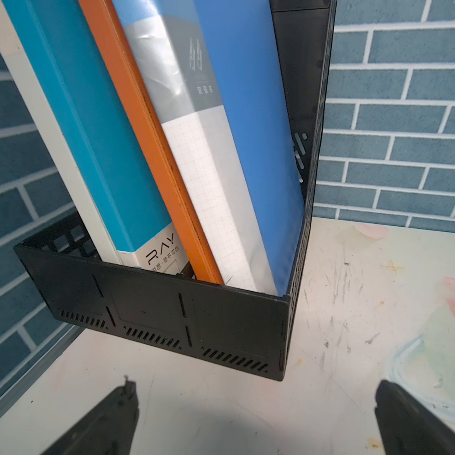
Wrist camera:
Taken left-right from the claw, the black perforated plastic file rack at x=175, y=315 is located 0.07 metres left.
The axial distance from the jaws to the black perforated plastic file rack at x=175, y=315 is 0.11 metres.
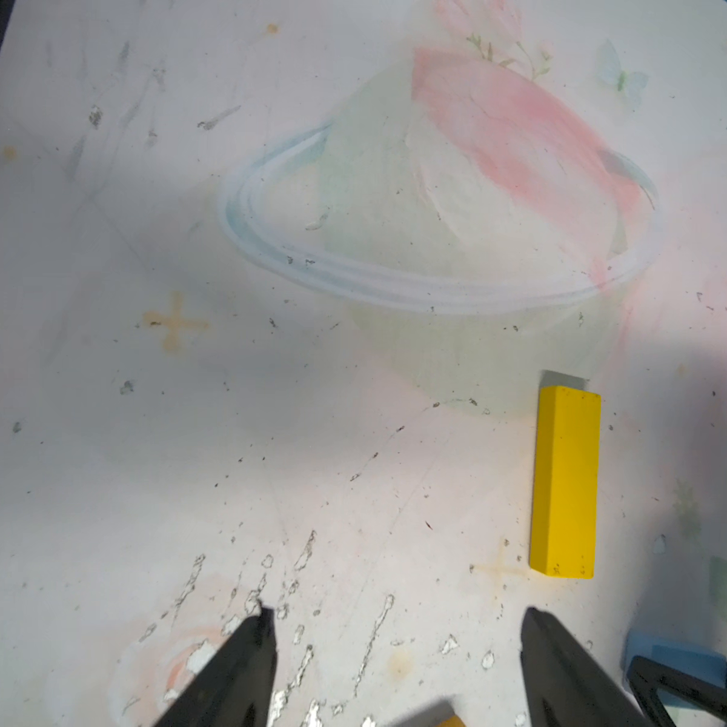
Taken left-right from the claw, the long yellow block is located 0.08 metres right.
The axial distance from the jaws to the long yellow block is 0.10 metres.
